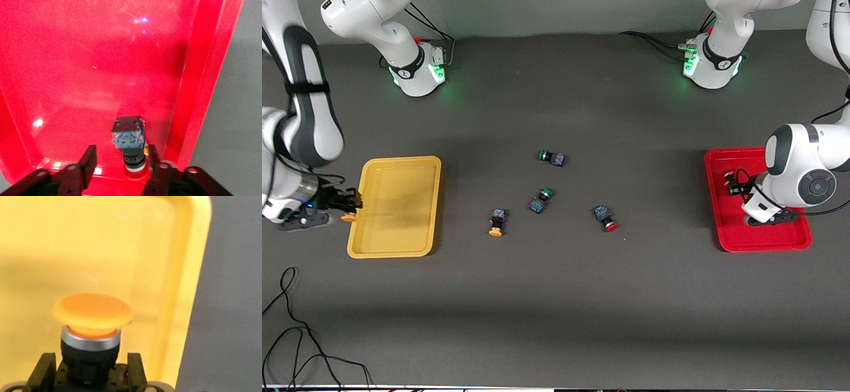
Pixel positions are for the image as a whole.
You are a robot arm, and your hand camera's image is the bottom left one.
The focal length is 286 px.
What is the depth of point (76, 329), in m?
0.125
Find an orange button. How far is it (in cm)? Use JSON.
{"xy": [90, 315], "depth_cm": 12.5}
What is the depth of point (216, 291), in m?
0.276
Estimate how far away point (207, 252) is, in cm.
26.8
